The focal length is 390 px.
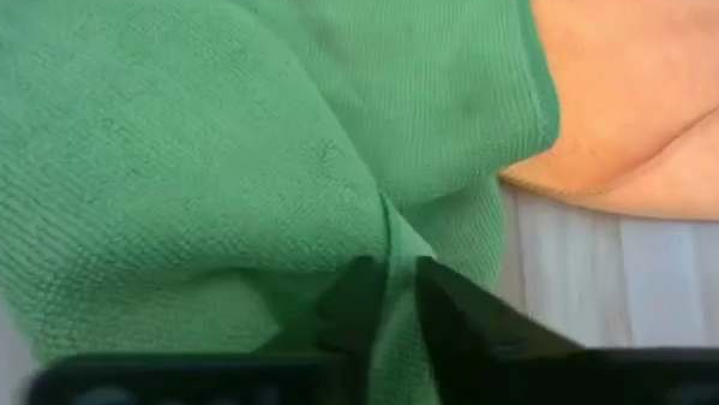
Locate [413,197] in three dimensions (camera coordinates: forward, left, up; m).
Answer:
(0.131, -0.018, 0.002)

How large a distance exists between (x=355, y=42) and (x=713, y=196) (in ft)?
0.607

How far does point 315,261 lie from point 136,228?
0.043 m

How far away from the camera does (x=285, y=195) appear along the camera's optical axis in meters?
0.103

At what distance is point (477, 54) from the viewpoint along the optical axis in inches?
5.39

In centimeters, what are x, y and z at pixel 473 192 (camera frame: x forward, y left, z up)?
(14.2, -4.1, 0.3)

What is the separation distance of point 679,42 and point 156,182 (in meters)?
0.262

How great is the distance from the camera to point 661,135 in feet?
0.623

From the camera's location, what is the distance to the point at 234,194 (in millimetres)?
100

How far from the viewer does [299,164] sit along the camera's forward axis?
107mm

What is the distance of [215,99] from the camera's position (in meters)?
0.107

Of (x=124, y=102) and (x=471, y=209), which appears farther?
(x=471, y=209)

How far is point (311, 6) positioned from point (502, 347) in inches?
5.14

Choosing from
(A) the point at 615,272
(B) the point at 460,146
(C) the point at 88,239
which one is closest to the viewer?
(C) the point at 88,239

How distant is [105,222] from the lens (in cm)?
9.0

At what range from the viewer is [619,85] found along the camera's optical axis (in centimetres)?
19.1

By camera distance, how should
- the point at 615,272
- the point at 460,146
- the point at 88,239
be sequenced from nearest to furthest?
the point at 88,239
the point at 460,146
the point at 615,272

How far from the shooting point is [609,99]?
188mm

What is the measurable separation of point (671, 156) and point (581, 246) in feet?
0.210

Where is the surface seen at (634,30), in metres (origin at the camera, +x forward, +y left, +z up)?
(0.202, -0.142, 0.089)

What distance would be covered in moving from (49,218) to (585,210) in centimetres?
19.6

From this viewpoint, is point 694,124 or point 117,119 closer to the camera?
point 117,119

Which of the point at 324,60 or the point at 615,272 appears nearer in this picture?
the point at 324,60
